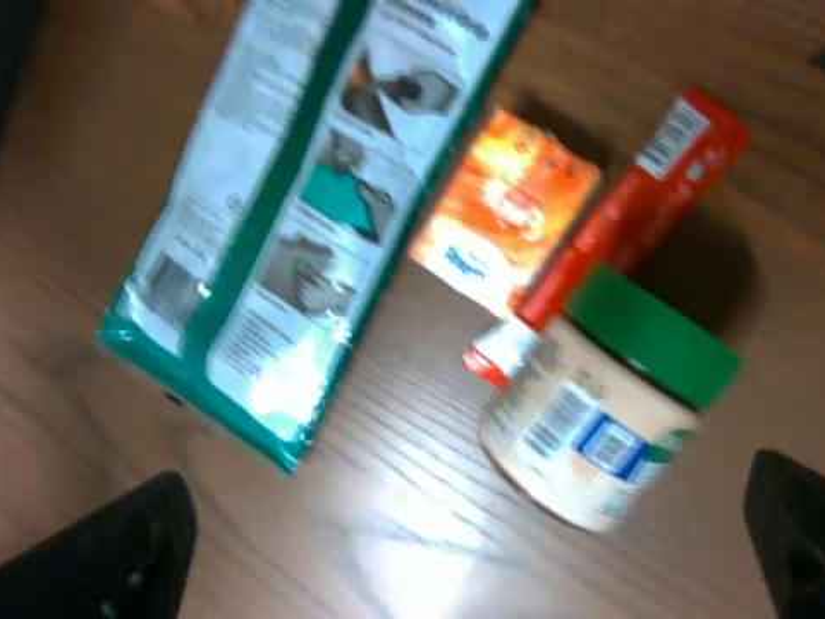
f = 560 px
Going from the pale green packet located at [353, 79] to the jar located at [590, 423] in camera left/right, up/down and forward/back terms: 93 millimeters to the right, 144 millimeters down and 68 millimeters back.
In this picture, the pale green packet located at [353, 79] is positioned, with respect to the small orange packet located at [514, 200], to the left.
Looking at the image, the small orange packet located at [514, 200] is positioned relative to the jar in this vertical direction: up.
